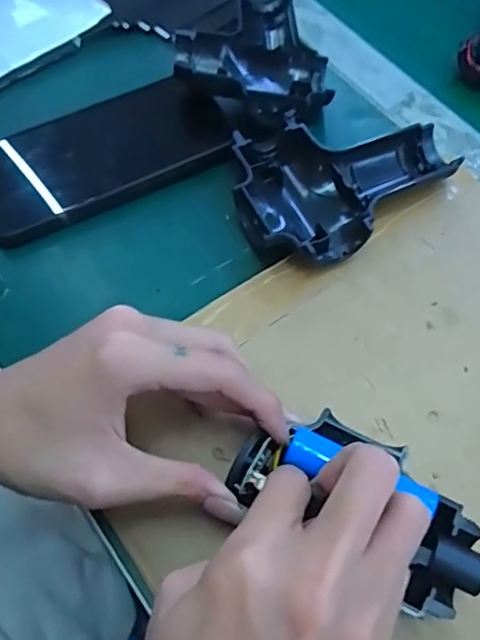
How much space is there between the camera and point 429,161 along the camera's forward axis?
1.167 feet

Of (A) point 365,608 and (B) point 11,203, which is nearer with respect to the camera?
(A) point 365,608

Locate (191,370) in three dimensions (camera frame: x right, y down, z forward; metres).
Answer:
(-0.018, 0.020, 0.229)

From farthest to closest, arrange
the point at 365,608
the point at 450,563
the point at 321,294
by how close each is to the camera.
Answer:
the point at 321,294
the point at 450,563
the point at 365,608

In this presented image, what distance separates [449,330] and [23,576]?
36.2cm

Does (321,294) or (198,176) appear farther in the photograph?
(198,176)

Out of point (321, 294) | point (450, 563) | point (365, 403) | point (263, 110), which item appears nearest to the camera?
point (450, 563)

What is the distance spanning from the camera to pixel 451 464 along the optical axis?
27.3 centimetres

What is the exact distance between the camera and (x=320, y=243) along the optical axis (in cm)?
32.5

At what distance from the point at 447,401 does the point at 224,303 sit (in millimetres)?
134

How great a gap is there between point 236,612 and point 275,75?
35.4cm

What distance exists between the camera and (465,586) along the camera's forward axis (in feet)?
0.729

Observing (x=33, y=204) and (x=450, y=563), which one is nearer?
(x=450, y=563)

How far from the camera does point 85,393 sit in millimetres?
222

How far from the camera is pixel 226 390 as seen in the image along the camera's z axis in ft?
0.767

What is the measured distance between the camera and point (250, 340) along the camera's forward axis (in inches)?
12.19

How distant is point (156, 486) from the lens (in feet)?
0.759

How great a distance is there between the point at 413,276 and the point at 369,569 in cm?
19.3

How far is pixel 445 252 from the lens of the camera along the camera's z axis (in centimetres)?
33.5

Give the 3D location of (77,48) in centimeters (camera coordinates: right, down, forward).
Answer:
(-11.7, -20.0, 43.4)

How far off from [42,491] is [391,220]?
24.6 centimetres

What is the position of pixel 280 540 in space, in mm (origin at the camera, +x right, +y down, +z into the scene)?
(14, 71, 181)
